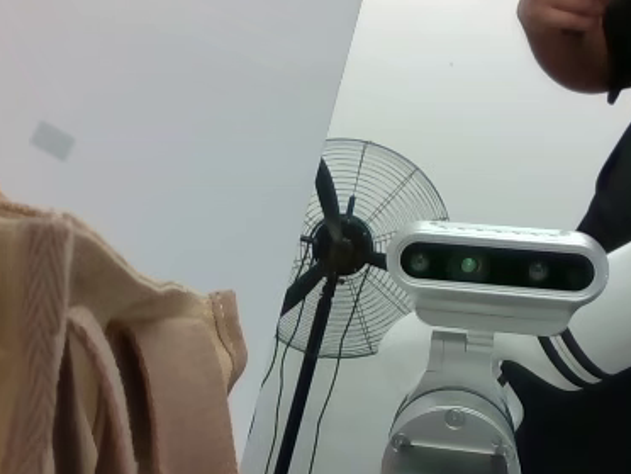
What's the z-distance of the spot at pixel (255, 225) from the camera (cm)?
79.2 centimeters, roughly.
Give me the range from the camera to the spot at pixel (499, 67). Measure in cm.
Approximately 259.5 centimeters.
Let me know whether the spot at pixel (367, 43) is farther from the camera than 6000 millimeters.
nope
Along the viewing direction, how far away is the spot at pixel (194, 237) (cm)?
Around 79.1 centimeters.
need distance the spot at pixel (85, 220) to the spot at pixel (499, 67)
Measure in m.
1.952 meters or so.
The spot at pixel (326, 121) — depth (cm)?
Roughly 78.8 centimeters.
